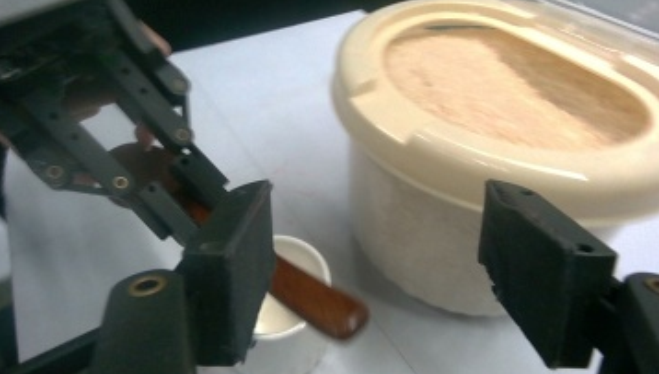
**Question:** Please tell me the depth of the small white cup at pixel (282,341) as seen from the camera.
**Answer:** 19.4 centimetres

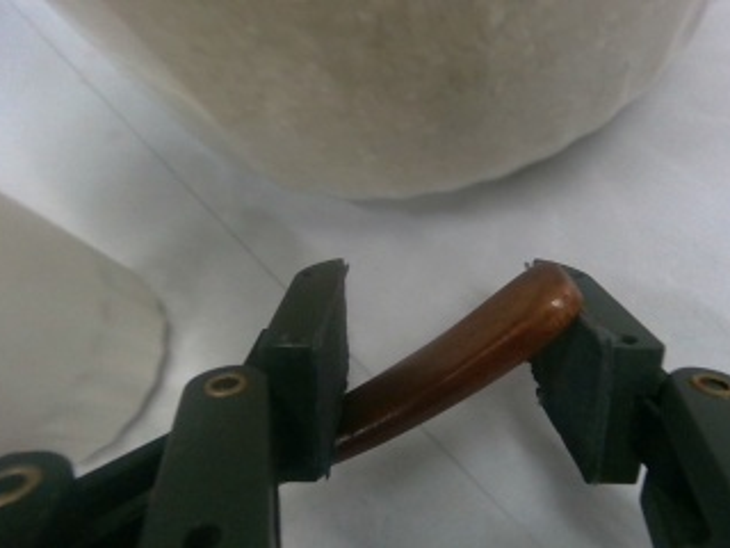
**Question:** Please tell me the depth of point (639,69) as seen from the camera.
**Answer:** 10.5 centimetres

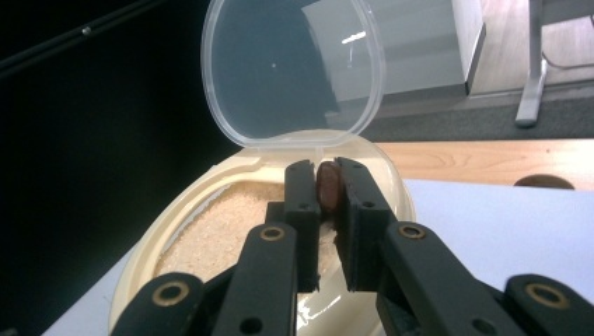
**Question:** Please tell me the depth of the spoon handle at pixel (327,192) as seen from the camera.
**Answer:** 9.3 centimetres

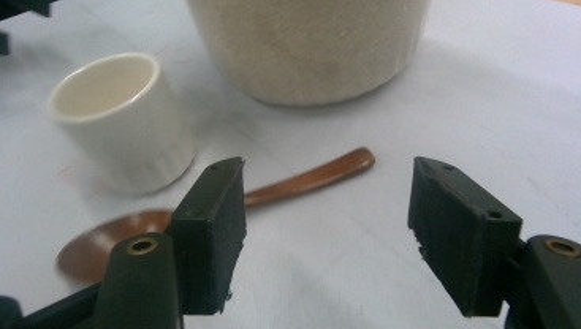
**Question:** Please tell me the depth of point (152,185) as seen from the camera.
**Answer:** 21.8 centimetres

